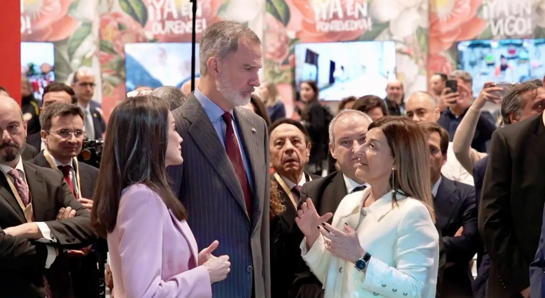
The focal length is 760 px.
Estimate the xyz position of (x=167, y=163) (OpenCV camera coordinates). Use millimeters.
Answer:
(-345, 48, 2479)

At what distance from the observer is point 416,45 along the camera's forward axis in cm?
1159

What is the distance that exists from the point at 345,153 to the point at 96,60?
8894mm

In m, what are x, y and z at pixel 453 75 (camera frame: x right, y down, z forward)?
(2.15, -0.88, 9.02)

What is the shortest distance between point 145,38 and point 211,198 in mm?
9649

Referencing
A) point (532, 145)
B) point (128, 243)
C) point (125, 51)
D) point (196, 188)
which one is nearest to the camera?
point (128, 243)

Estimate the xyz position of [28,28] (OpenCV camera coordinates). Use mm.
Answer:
(-3863, -1910, 11992)

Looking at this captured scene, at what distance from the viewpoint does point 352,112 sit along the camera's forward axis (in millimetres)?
4062

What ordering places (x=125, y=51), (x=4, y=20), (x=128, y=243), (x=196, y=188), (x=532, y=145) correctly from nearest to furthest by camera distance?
(x=128, y=243), (x=196, y=188), (x=532, y=145), (x=4, y=20), (x=125, y=51)

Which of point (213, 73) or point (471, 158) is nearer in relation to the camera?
point (213, 73)

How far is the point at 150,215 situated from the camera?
7.50 feet

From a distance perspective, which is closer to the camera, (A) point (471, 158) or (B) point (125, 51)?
(A) point (471, 158)

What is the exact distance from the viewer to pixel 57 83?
22.6 ft

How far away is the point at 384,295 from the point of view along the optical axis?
287 cm

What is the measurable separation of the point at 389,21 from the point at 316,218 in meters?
9.04

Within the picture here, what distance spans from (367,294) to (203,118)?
93 centimetres

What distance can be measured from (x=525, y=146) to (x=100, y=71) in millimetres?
9595

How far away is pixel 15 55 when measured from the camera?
4.86m

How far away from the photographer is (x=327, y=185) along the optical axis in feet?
12.7

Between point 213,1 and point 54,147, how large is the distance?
7.68 meters

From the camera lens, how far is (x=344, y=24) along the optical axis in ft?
39.0

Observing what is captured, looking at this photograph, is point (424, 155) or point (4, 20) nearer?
point (424, 155)

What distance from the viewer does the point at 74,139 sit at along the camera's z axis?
473 centimetres
